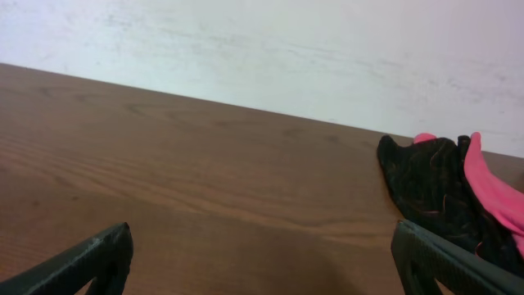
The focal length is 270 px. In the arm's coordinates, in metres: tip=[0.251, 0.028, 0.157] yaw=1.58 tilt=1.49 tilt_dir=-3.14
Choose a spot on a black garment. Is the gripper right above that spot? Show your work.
Black garment: at (426, 188)
Spot straight below the gripper: below the picture
Error right in the picture ~ 0.269 m
Error up in the picture ~ 0.258 m
Picture right, in the arm's axes = (cos(yaw), sin(yaw)) = (cos(1.58), sin(1.58)) = (-0.009, 1.000)
Picture up, in the arm's axes = (-sin(yaw), cos(yaw)) = (-1.000, -0.009)
Move = error right * picture right + error up * picture up = 0.269 * (-0.009, 1.000) + 0.258 * (-1.000, -0.009) = (-0.260, 0.267) m
Target = tip + move = (0.251, 0.028) + (-0.260, 0.267) = (-0.009, 0.295) m
Length of the move = sqrt((-0.260)**2 + 0.267**2) = 0.373 m
Lined up (within 0.02 m)? 0.373 >= 0.02, so no
